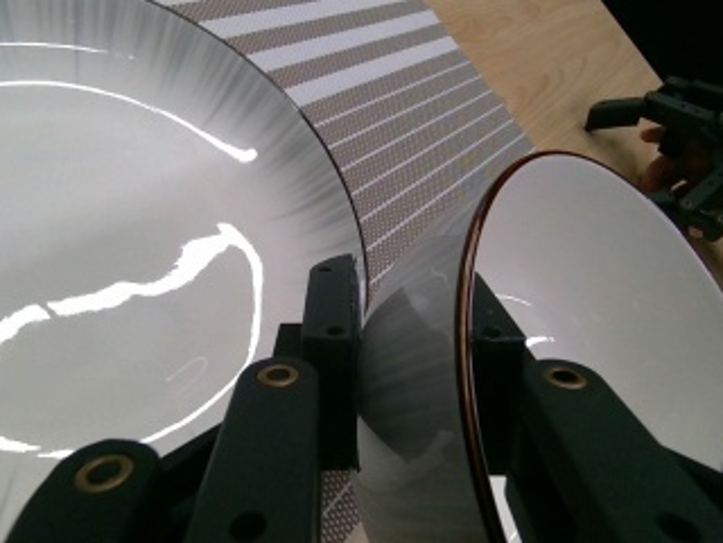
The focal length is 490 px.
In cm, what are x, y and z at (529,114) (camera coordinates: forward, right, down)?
(36.3, 12.4, -11.5)

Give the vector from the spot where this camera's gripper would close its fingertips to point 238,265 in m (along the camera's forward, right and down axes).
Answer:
(0.066, -0.052, -0.010)

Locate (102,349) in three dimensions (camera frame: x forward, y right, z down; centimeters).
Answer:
(14.8, -7.9, 2.4)

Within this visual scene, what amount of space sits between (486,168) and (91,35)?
8.63 inches

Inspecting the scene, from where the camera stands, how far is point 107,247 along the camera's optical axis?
0.16 m

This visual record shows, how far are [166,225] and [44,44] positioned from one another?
0.240 feet

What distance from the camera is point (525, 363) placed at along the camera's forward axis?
2.95 inches

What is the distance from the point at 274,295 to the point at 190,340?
1.34 inches

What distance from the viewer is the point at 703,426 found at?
0.516 feet

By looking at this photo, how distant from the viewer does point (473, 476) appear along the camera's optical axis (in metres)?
0.06

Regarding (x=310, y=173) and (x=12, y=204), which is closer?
(x=12, y=204)

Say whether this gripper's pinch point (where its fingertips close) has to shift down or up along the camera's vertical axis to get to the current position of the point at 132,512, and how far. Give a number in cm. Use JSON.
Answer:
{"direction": "down", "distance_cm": 1.8}

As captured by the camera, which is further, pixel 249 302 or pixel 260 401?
pixel 249 302

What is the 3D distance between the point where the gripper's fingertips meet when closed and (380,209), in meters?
0.13

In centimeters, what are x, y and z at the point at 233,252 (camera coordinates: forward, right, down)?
(18.1, -4.7, -0.7)

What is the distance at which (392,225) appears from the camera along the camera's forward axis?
24.0 centimetres

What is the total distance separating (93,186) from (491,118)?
10.01 inches

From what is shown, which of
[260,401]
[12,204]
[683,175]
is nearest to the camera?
[260,401]

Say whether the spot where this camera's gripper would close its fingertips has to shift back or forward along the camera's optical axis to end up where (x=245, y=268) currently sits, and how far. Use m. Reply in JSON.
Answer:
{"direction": "forward", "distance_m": 0.067}

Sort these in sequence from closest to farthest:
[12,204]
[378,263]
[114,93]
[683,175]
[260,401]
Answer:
[260,401], [12,204], [114,93], [378,263], [683,175]

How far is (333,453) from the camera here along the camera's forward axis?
3.19 inches

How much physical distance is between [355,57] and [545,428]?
0.26 meters

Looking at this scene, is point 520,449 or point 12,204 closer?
point 520,449

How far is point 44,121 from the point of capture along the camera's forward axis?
0.534 ft

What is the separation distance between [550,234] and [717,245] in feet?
1.30

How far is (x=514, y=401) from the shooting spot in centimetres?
7.6

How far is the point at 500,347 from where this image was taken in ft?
0.24
